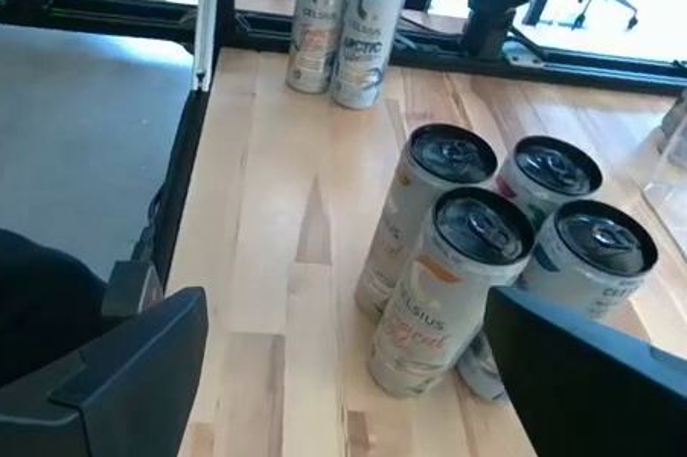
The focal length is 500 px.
Input: Sweeping your eyes across from the right edge, would the dark-topped can at 549,174 be seen after or before the midpoint?
Output: before
Input: Rejecting the object shown lower in the frame, which of the soda can at 471,252 or the dark-topped can at 549,174 would be chosen?
Output: the dark-topped can
